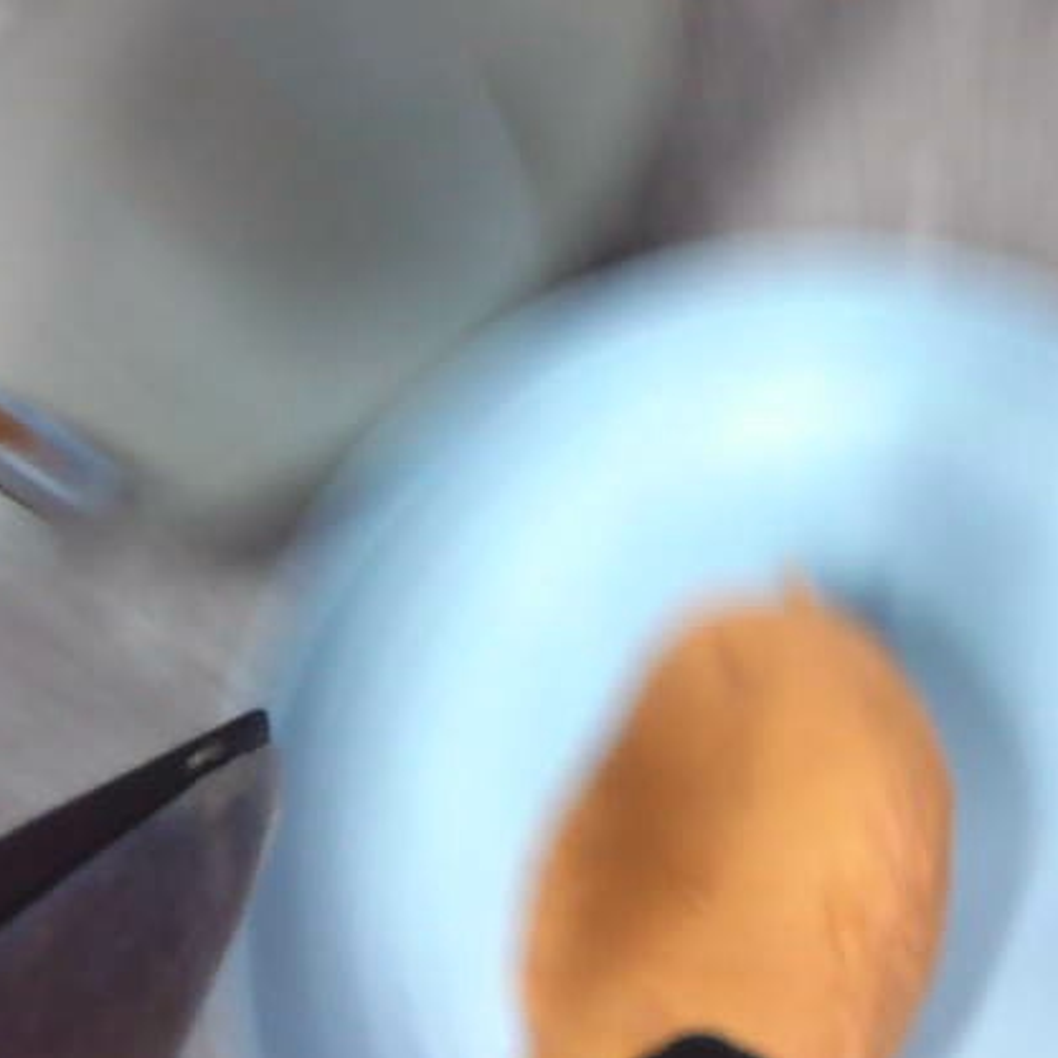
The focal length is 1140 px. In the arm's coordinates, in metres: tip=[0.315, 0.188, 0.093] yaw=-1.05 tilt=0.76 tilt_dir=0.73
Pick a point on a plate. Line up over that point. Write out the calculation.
Plate: pixel (1008, 473)
Where the gripper would land: (716, 775)
Error right in the image ≈ 0.047 m
Error up in the image ≈ 0.062 m
Image right, in the arm's axes = (cos(yaw), sin(yaw)) = (cos(-1.05), sin(-1.05)) = (0.498, -0.867)
Image up, in the arm's axes = (-sin(yaw), cos(yaw)) = (0.867, 0.498)
Move = error right × image right + error up × image up = 0.047 × (0.498, -0.867) + 0.062 × (0.867, 0.498) = (0.077, -0.010) m
Goal = tip + move = (0.315, 0.188) + (0.077, -0.010) = (0.392, 0.178) m
Length of the move = √(0.077² + (-0.010)²) = 0.078 m
Lined up to begin with (within 0.02 m)? 0.078 ≥ 0.02, so no
